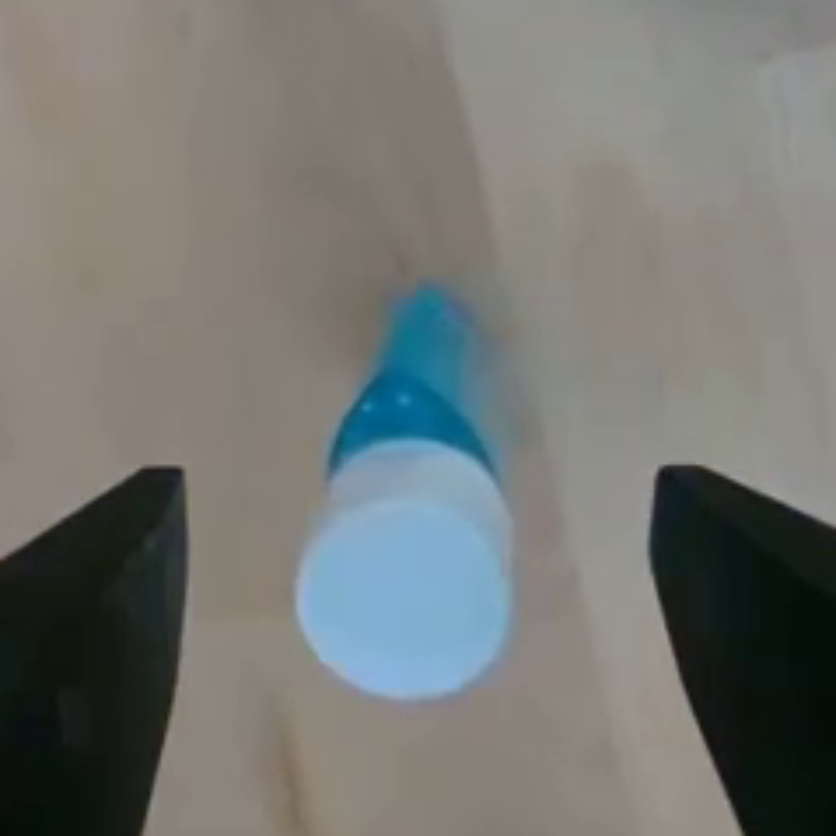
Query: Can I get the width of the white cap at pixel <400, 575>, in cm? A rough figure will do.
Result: 2
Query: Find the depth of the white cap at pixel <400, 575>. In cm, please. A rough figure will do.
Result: 10
